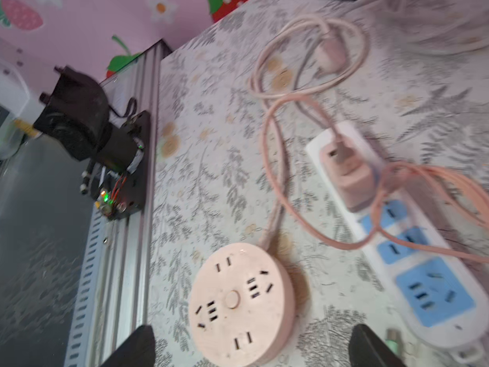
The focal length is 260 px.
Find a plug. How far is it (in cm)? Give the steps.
Location: (348, 171)
Edges: (333, 183), (366, 163)
Size in pixels = √((366 − 333)² + (183 − 163)²) = 39 px
Real size ≈ 2.6 cm
Depth = focal length × real size / size in pixels = 260 × 2.6 / 39 = 17.3 cm
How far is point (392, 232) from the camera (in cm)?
20.4
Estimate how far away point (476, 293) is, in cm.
16.8
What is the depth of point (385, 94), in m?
0.29
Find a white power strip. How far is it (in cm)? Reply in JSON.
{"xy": [443, 304], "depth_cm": 17.3}
